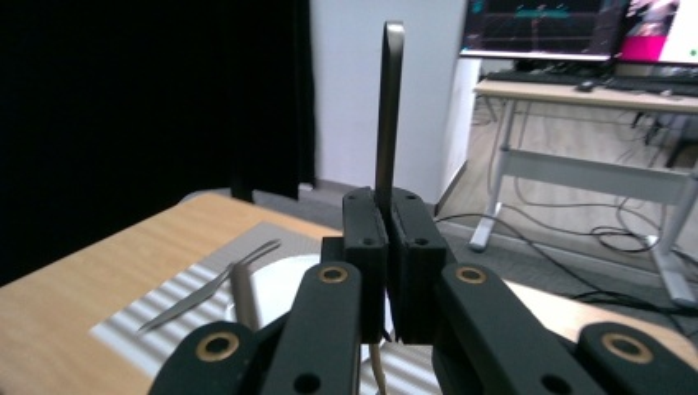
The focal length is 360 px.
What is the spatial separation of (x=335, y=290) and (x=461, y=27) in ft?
5.578

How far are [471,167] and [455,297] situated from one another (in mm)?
2688

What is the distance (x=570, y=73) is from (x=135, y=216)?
173.2 cm

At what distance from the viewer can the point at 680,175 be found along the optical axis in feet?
4.911

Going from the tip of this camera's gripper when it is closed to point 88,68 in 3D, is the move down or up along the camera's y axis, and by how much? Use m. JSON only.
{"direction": "up", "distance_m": 0.356}

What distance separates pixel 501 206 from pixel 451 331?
2181 millimetres

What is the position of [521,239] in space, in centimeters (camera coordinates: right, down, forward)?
(84.8, 20.9, 175.2)

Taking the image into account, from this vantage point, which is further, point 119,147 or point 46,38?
point 119,147

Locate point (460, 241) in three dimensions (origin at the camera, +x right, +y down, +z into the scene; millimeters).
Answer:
(549, 217, 1759)

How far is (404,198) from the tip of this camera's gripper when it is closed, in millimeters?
16

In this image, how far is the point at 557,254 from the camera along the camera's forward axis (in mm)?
1654

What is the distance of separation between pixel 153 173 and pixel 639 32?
1720 millimetres

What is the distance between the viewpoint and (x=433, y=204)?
6.434ft

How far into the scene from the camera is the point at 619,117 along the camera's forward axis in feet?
12.416

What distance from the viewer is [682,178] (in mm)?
1498

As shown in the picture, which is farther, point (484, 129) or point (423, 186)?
point (484, 129)

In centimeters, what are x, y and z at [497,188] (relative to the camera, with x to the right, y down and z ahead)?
(79.0, -4.5, 188.7)

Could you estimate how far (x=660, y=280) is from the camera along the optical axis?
59.04 inches

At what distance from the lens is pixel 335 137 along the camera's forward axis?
208.9 cm

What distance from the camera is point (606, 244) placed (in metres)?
1.719

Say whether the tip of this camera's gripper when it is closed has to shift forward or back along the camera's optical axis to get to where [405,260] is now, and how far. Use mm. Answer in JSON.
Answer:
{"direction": "back", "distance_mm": 35}

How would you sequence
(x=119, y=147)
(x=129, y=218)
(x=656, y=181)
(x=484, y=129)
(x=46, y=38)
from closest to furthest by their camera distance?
(x=46, y=38) < (x=119, y=147) < (x=129, y=218) < (x=656, y=181) < (x=484, y=129)

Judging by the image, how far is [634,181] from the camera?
157.9cm

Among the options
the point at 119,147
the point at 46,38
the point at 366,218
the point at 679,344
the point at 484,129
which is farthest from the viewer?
the point at 484,129

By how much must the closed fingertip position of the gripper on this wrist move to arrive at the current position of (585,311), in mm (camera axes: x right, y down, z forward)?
(293, 140, 340)

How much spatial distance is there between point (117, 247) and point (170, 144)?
74.6 cm

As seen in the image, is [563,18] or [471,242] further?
[471,242]
